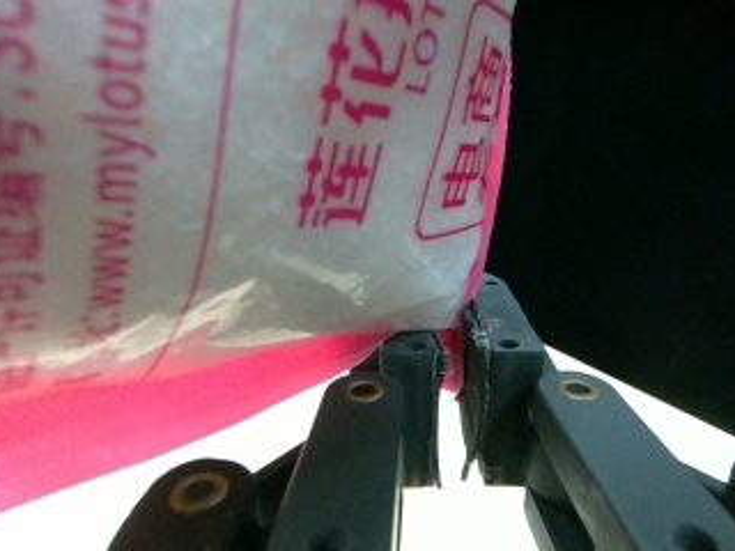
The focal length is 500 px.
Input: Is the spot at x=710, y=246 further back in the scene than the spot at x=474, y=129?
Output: Yes.
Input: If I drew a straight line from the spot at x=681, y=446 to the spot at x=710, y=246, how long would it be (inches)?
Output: Approximately 5.0 inches.
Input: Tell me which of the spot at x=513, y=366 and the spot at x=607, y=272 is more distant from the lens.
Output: Probably the spot at x=607, y=272.
